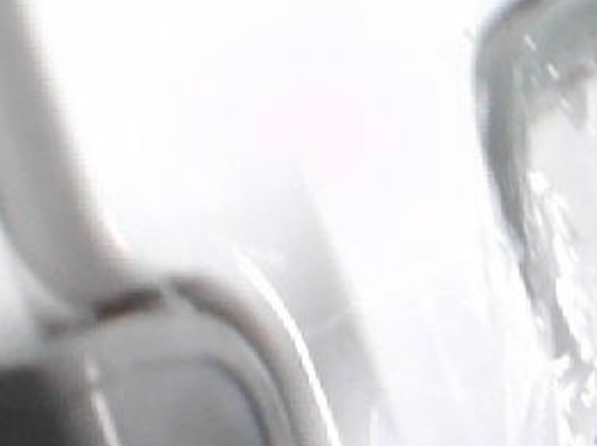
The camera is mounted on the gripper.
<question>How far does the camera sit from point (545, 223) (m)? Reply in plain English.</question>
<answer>The depth is 0.198 m.</answer>
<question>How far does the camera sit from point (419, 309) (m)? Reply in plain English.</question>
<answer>The depth is 0.157 m.</answer>
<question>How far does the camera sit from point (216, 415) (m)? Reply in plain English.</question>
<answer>The depth is 0.105 m.</answer>
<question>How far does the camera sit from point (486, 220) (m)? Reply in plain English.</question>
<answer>The depth is 0.181 m.</answer>
